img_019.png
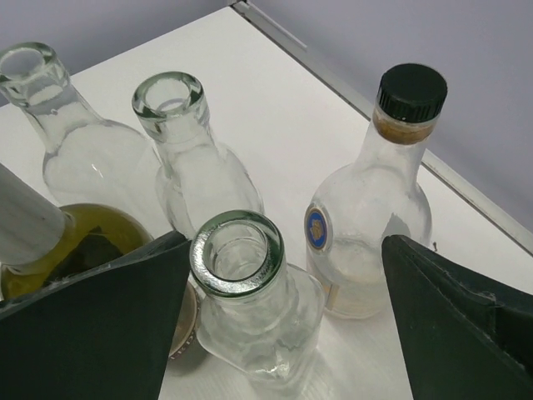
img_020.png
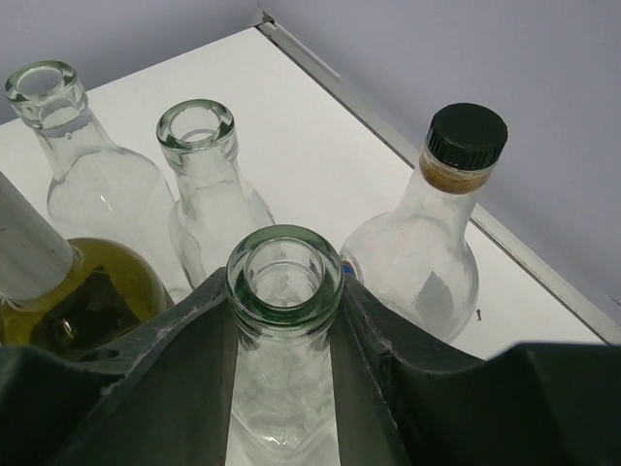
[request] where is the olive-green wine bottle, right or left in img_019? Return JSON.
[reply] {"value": "left"}
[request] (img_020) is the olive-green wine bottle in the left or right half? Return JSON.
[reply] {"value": "left"}
